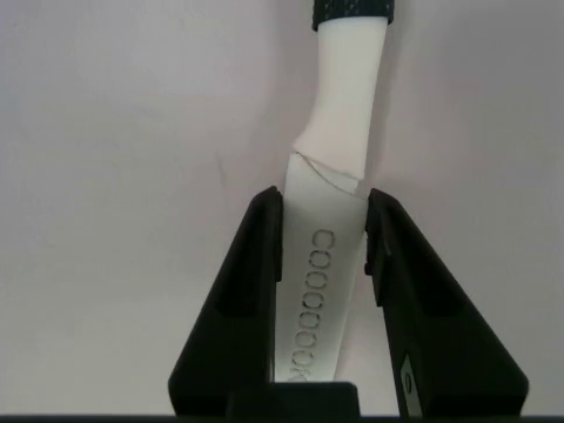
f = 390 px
Seen from the camera, of the spot at x=109, y=296 and the spot at x=267, y=220 the further one is the spot at x=109, y=296.
The distance between the lens and the spot at x=448, y=363 is 0.07 m.
The spot at x=301, y=176 lies at roughly 0.12 m from the camera.
From the lens, the spot at x=543, y=135 is about 0.13 m away.
The spot at x=497, y=307 lies at a distance from the spot at x=543, y=135 of about 0.07 m.
The distance separating the spot at x=54, y=81 and the spot at x=109, y=296 is roughly 0.08 m.
From the lens, the spot at x=54, y=81 is about 0.13 m away.
By my estimate, the spot at x=497, y=307 is 0.15 m from the camera.
